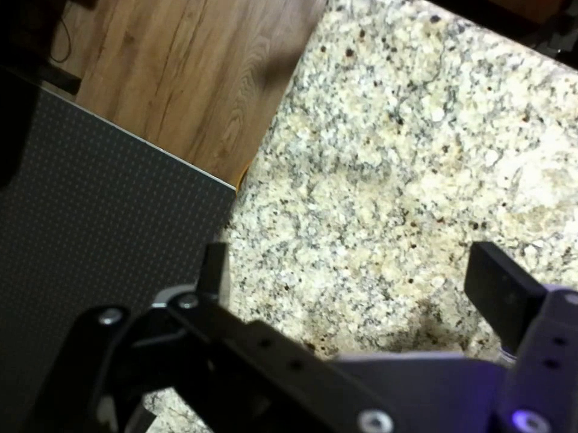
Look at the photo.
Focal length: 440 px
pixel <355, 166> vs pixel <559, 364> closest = pixel <559, 364>
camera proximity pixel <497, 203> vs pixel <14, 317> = pixel <497, 203>
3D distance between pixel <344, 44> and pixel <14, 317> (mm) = 1727
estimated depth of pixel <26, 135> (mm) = 1412
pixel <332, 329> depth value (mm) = 432
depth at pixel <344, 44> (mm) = 368
